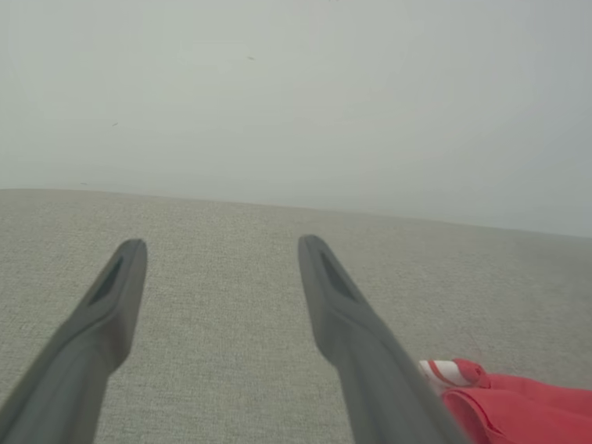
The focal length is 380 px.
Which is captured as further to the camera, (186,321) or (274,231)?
(274,231)

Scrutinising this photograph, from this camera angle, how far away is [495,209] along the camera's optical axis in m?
0.738

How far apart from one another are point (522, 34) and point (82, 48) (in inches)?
25.37

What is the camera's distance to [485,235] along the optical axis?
51.4 centimetres

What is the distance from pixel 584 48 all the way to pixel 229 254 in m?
0.619

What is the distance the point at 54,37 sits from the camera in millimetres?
511

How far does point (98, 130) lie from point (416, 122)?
51.1 centimetres

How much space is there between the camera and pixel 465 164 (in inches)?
26.93

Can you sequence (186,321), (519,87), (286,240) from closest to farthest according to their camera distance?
(186,321), (286,240), (519,87)

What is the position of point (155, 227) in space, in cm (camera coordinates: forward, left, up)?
(40.4, 15.4, -0.5)

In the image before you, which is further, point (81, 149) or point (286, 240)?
point (81, 149)

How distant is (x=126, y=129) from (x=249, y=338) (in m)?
0.456

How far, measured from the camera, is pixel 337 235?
0.450 meters

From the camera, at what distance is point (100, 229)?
1.248 feet

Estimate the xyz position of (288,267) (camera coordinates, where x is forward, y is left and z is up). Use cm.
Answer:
(37.1, 0.8, -4.3)

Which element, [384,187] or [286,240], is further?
[384,187]

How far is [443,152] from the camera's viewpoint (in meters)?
0.668

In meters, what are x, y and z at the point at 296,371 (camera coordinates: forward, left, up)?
(0.267, 0.000, -0.103)

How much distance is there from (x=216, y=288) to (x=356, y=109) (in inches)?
15.96

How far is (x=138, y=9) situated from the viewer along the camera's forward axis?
51.1 cm

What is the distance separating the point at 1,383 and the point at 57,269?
0.118 m

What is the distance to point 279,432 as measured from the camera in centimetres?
22.8

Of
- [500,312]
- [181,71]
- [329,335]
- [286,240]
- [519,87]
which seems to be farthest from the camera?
[519,87]
